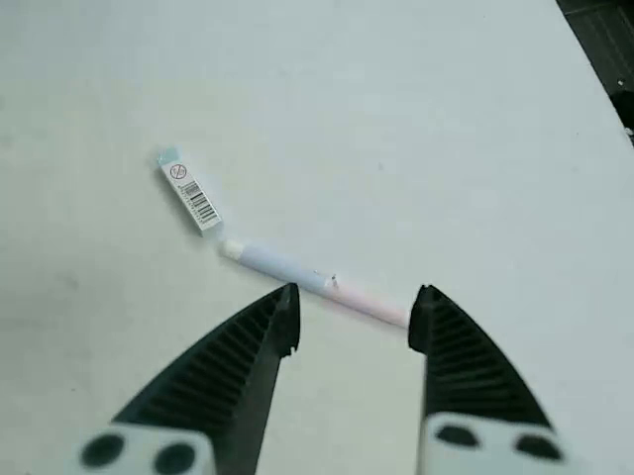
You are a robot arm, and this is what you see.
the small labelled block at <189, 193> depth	30.9 centimeters
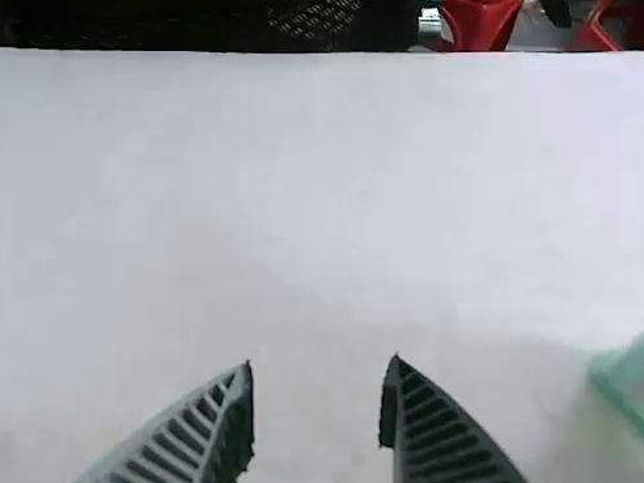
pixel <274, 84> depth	37.4 centimeters
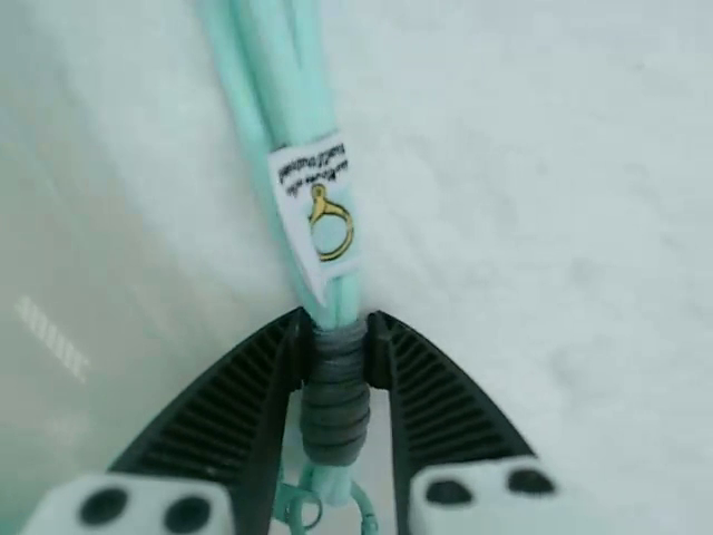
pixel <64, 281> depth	13.4 centimeters
